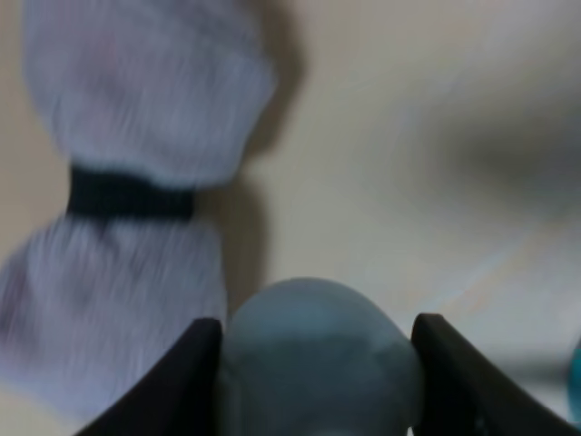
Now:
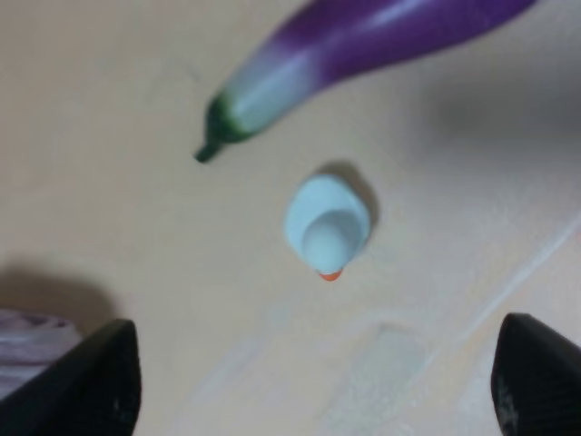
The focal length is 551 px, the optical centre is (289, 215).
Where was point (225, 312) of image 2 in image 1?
[432, 47]
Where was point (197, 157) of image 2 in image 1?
out of view
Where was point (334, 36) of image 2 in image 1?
out of view
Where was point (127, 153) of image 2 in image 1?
out of view
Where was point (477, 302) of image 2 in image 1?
out of view
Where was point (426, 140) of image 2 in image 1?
out of view
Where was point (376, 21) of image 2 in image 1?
out of view
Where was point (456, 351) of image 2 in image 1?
out of view
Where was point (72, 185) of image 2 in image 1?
out of view
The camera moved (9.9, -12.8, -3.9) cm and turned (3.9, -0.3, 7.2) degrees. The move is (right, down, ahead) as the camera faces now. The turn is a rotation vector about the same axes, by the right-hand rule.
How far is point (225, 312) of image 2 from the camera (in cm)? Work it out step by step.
Match in image 1: (432, 47)
Lens distortion: small
Without the rotation = (432, 47) rotated by (-3.9, 0.3, -7.2) degrees = (413, 71)
Shift in y = 71 - 312 = -241 px
Pixels from centre = 71 - 215 = -144 px
Depth = (focal length × move down - pixels from centre × move ahead) / shift = (551 × (-12.8) - (-144) × (-3.9)) / (-241) = (-7052.8 - 561.6) / (-241) = -7614.4 / (-241) = 31.6 cm
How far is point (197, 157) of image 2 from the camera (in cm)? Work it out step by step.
Match in image 1: out of view, so can't triangulate
Depth by eye ≈ 30.8 cm
